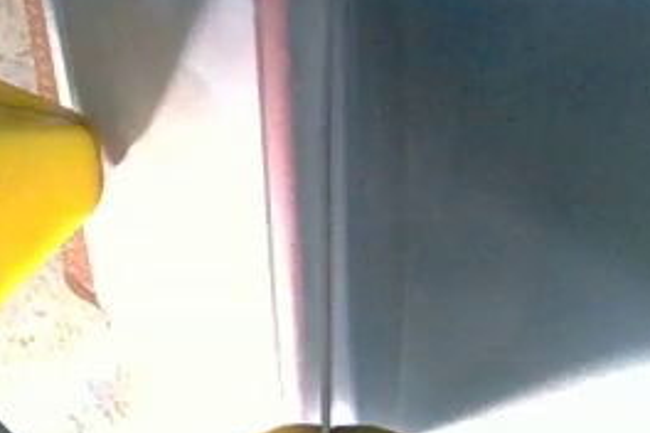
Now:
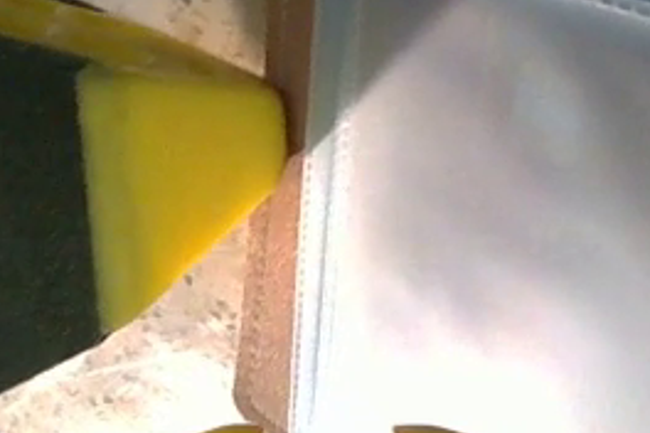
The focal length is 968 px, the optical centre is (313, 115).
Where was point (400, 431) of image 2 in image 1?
on the gripper
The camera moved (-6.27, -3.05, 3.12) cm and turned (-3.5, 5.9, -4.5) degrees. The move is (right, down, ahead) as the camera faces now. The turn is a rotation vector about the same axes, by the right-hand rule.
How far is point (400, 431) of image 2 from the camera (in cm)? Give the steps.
In image 1: it moves with the camera, so can't triangulate
Depth ≈ 8.8 cm
